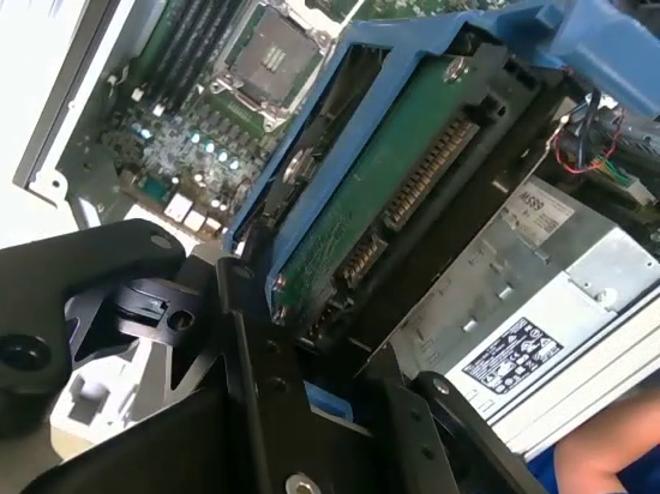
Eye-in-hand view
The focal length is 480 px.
For my lab report, what is the width of the small square chip?
=> 57mm, roughly.
At what distance from the camera does the small square chip appear?
=> Around 401mm.
